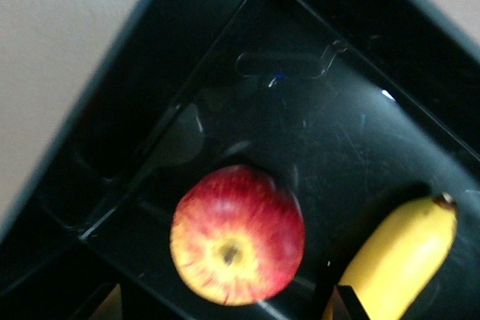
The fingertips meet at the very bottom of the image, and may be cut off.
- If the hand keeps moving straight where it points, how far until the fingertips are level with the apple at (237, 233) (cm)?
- 1.4 centimeters ahead.
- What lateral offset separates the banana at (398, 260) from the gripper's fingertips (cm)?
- It's 9.5 centimeters right.
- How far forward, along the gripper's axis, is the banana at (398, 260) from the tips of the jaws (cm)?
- Looks like 4.0 centimeters.
